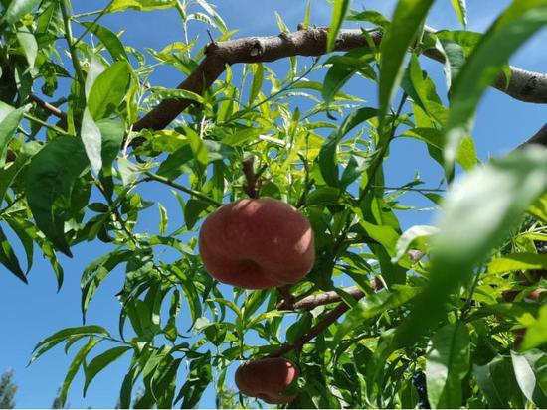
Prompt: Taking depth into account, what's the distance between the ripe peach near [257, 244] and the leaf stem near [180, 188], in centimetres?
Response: It comes to 7.0 cm.

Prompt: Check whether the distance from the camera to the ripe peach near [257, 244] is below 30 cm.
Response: No.

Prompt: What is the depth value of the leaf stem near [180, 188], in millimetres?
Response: It's about 608 mm away.

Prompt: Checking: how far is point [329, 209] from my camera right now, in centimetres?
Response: Approximately 66.7 cm.

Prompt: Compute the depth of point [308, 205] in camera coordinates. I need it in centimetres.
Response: It's 64.8 cm away.

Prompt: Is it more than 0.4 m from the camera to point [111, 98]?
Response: Yes.

